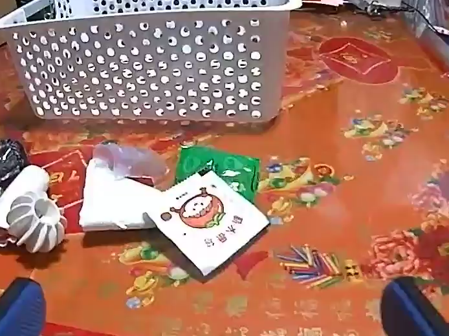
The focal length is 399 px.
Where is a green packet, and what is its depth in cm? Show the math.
Pixel: (218, 170)
Edges: (177, 161), (258, 181)
Apparent size = √((258 - 177)² + (181 - 161)²) = 83 px
Physical size ≈ 7.0 cm
Distance = focal length · physical size / apparent size = 399 · 7.0 / 83 = 33.7 cm
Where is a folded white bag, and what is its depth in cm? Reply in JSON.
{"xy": [114, 203], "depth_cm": 27.5}
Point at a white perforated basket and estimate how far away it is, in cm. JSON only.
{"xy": [153, 51], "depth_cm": 33.3}
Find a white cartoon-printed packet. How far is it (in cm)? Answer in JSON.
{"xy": [208, 222], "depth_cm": 26.6}
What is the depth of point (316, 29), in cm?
62.7
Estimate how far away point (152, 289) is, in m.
0.248
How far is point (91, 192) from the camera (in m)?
0.285
